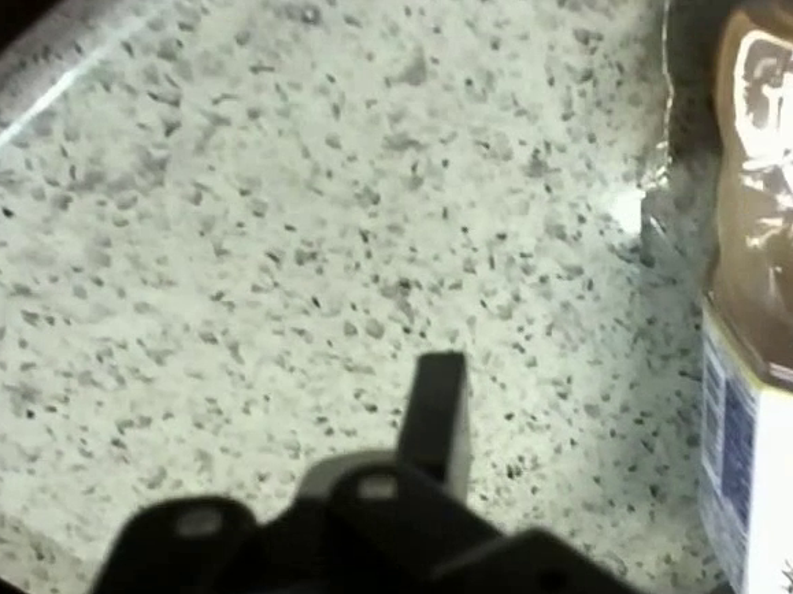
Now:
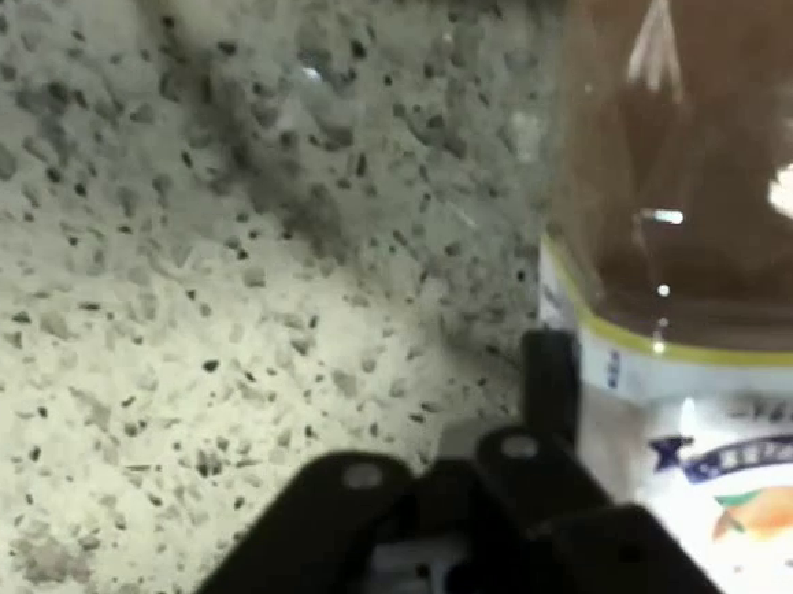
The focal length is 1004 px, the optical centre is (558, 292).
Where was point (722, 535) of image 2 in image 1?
out of view
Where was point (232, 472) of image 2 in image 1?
[526, 473]
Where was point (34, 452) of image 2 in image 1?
hidden
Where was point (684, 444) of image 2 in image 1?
out of view
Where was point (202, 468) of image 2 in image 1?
[508, 474]
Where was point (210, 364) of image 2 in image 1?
[508, 415]
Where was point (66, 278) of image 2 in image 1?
hidden
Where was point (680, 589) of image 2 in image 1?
on the gripper
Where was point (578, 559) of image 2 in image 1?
on the gripper
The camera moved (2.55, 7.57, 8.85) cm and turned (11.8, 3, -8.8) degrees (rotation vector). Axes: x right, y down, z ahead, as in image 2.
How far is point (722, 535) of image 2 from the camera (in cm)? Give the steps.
Match in image 1: out of view, so can't triangulate
Depth by eye: about 16.0 cm
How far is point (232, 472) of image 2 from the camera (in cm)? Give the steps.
Match in image 1: (526, 473)
Lens distortion: small
Without the rotation = (526, 473) rotated by (-11.8, -3, 8.8) degrees = (424, 687)
Shift in y = 687 - 472 = 215 px
Pixels from centre = 687 - 292 = 395 px
Depth = (focal length * move down - pixels from centre * move ahead) / shift = (1004 * 7.57 - 395 * 8.85) / 215 = (7600.28 - 3495.75) / 215 = 4104.53 / 215 = 19.1 cm
